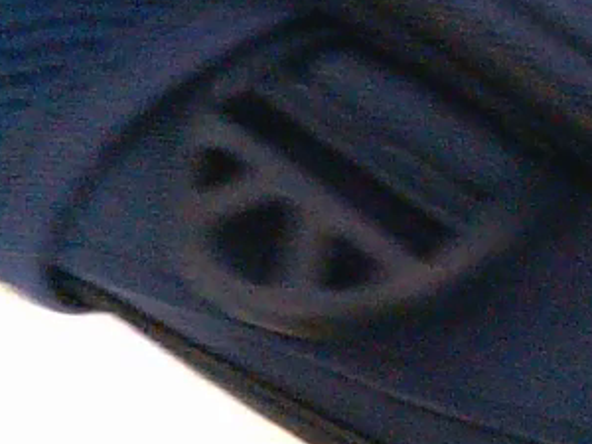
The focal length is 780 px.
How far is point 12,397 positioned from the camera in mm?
174

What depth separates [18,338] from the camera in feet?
0.568

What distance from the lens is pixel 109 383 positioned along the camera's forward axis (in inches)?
6.75

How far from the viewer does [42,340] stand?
0.173m
